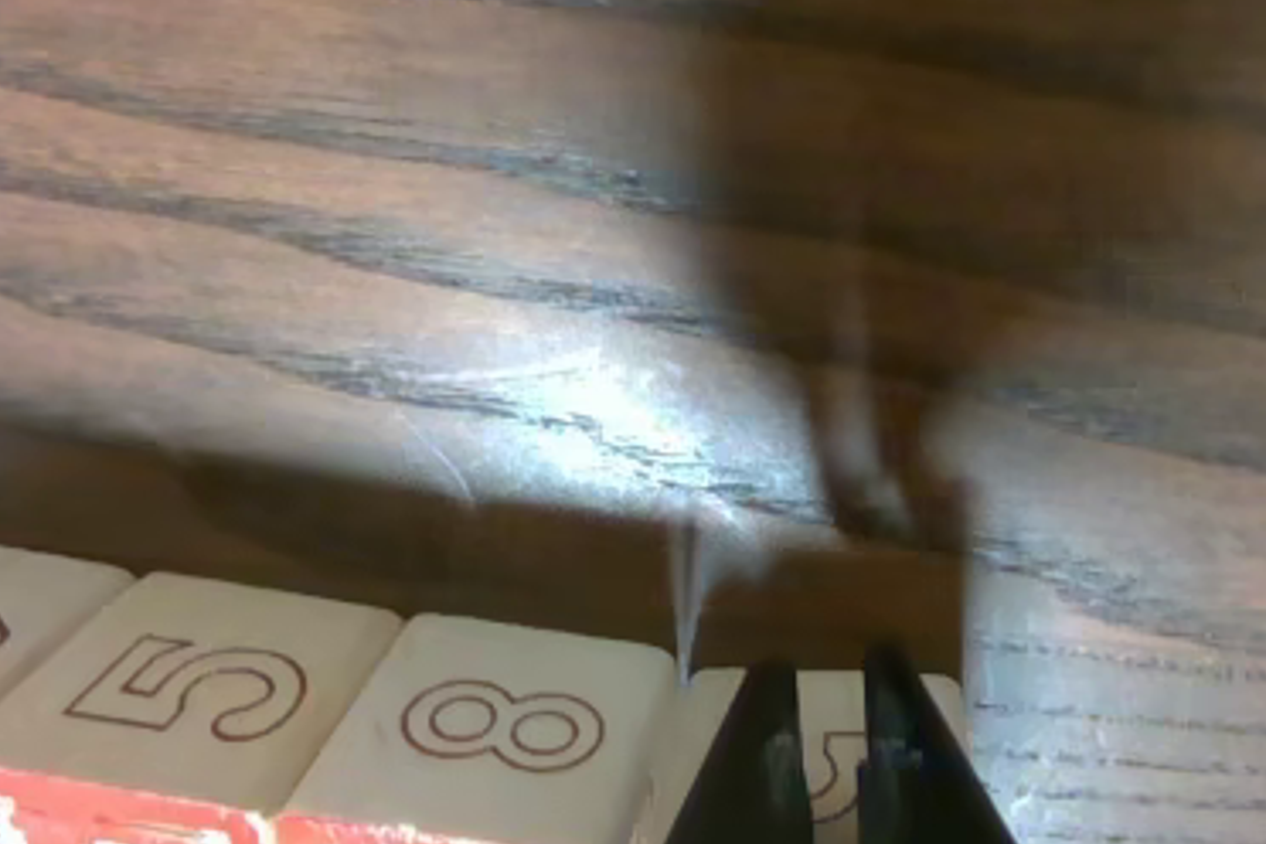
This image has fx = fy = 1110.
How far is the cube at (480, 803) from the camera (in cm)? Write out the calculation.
Actual span ~ 2.9 cm
Endpoints: (307, 778), (631, 825)
Apparent span = sqrt((631 - 307)**2 + (825 - 778)**2) = 327 px
Distance = focal length * actual span / apparent span = 1110 * 2.9 / 327 = 9.8 cm
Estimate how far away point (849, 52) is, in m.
0.098
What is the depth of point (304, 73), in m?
0.101
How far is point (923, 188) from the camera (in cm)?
10.1
